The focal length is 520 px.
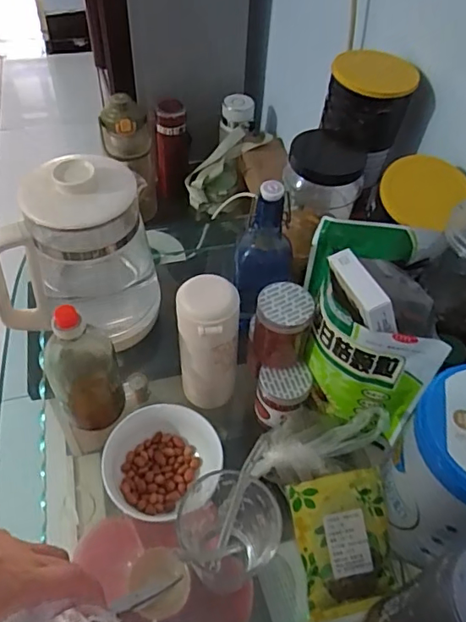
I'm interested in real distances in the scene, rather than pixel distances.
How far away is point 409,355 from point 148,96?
912 mm

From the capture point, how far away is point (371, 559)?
1.657ft

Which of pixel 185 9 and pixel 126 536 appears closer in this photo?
pixel 126 536

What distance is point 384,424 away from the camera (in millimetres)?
526

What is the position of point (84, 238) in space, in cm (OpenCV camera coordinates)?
(-15.4, -7.5, 53.2)

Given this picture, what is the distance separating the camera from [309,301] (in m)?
0.54

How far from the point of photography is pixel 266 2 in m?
1.04

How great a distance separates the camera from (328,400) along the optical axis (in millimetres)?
580

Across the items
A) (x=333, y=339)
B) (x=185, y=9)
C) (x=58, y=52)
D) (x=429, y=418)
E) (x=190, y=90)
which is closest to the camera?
(x=429, y=418)

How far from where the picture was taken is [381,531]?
1.688 feet

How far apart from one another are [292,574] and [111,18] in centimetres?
109.2

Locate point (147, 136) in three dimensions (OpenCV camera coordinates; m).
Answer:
(-0.170, -0.346, 1.021)

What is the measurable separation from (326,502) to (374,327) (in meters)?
0.18

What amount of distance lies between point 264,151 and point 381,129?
491 millimetres

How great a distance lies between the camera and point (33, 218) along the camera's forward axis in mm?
525

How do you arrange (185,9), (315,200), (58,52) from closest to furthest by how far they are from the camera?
(315,200)
(185,9)
(58,52)

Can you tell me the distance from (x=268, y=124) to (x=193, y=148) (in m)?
0.19

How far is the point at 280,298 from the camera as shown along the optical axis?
0.54 metres

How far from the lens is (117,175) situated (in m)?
0.56

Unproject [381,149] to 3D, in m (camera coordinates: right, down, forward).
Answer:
(0.187, -0.204, 0.655)

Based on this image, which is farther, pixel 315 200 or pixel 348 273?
pixel 315 200

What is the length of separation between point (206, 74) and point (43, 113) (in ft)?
3.97

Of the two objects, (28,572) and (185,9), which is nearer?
(28,572)
